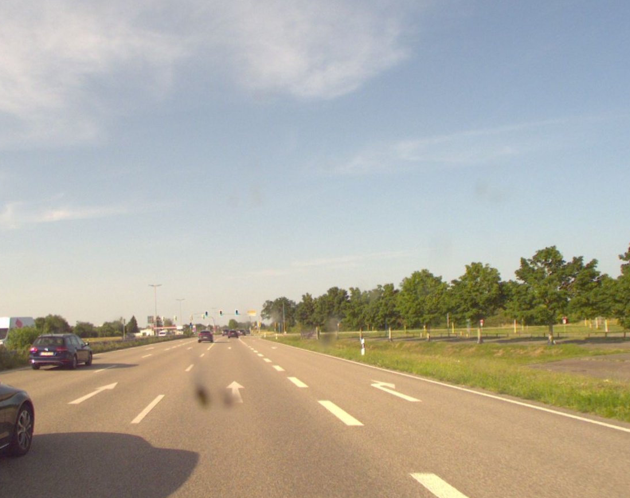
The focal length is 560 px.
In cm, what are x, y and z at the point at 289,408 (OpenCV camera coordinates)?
(-54, 296, 1029)

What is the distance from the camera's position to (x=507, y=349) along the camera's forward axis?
174 ft

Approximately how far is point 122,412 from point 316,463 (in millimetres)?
5021

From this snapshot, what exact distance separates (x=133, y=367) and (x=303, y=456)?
57.7 feet

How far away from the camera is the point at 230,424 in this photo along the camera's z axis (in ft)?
27.8

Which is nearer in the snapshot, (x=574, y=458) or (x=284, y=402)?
(x=574, y=458)

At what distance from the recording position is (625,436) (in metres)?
8.11

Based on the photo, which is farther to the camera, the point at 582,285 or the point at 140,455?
the point at 582,285

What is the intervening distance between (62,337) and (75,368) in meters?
1.71

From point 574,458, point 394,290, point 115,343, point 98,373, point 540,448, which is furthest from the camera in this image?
point 394,290

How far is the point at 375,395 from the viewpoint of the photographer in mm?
12375

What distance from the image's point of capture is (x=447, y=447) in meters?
7.15

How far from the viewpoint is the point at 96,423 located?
8294 mm

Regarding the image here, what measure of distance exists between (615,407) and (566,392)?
74.3 inches

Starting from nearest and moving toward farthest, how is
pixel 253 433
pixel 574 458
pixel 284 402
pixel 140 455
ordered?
1. pixel 140 455
2. pixel 574 458
3. pixel 253 433
4. pixel 284 402

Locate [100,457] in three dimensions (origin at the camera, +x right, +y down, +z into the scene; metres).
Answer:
(-2.58, 2.43, 6.05)

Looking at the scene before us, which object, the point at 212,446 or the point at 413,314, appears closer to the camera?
the point at 212,446

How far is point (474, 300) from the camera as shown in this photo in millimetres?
55938

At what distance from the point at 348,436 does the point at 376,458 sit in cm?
131

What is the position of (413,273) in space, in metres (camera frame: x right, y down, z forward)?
(10.80, 3.07, 69.08)

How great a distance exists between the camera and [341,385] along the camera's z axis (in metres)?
14.8

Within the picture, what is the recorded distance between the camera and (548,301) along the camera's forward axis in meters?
49.1

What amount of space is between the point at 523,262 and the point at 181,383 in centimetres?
4186
